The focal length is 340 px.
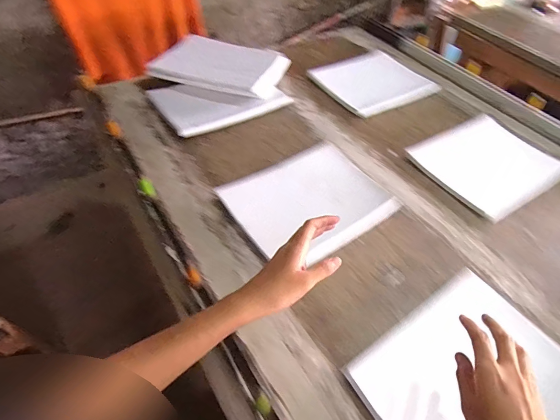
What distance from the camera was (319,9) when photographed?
2.02m

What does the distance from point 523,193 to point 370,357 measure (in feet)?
1.55

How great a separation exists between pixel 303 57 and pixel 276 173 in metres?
0.53

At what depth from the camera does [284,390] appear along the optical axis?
44.1 cm

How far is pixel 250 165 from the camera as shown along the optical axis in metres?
0.73

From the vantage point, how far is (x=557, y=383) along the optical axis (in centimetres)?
40.9

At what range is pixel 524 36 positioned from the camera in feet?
4.51

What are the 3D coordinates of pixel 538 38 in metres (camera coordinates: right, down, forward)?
(1.091, -0.722, 1.351)

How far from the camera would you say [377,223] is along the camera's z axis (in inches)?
23.59

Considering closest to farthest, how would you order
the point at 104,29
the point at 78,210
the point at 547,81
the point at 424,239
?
the point at 424,239, the point at 547,81, the point at 104,29, the point at 78,210

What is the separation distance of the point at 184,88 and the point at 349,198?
47.8cm

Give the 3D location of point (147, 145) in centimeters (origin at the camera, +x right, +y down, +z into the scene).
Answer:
(-26.4, -12.9, 71.4)

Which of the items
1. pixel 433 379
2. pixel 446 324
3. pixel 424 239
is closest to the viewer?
pixel 433 379

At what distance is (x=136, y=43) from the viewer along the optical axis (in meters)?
1.56

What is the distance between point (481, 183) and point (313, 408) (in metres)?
0.54

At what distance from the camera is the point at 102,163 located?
5.877 ft

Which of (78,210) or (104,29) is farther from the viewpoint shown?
(78,210)

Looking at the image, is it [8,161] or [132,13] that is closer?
[132,13]

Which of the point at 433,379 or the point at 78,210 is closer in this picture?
the point at 433,379

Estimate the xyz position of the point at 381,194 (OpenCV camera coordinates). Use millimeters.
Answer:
(197, -30, 640)

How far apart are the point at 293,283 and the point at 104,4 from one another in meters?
1.52

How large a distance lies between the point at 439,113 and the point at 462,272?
489mm

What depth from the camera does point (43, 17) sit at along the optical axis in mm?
1359
